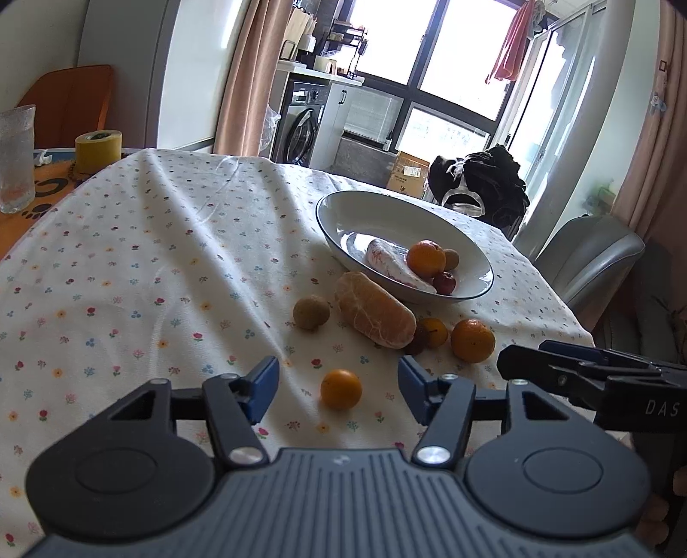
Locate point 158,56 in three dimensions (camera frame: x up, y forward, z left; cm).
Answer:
(66.2, 63.0, 52.3)

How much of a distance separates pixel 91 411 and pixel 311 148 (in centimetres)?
221.5

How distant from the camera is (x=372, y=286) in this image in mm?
242

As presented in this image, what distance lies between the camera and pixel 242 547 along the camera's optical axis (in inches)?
1.36

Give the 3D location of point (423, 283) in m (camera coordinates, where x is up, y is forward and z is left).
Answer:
(0.002, 0.290, -0.077)

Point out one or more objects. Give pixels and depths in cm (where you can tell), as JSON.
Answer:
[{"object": "lone small orange fruit", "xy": [341, 388], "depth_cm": 18.3}, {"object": "grey chair", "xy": [592, 257]}]

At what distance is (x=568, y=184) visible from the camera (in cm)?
104.1

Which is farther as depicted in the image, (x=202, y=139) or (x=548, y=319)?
(x=202, y=139)

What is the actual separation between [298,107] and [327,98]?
0.464 metres

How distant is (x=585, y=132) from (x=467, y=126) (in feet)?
5.534

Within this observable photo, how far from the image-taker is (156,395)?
0.080m

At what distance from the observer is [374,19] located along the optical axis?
6.898ft

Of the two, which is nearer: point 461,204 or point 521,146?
point 461,204

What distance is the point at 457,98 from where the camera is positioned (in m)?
2.284

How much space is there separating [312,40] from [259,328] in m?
2.292

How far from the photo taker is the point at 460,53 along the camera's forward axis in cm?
202.1

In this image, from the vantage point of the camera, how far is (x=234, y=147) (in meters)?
1.141

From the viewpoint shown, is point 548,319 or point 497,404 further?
point 548,319
